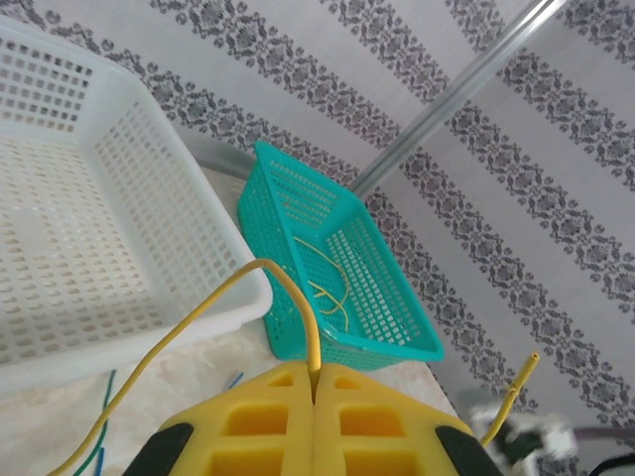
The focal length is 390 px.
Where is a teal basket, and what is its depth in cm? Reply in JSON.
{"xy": [305, 198], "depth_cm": 69.2}
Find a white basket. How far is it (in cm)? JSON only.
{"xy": [120, 237], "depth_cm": 41.4}
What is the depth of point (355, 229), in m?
0.712
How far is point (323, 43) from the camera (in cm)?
61.3
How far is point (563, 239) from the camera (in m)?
0.679
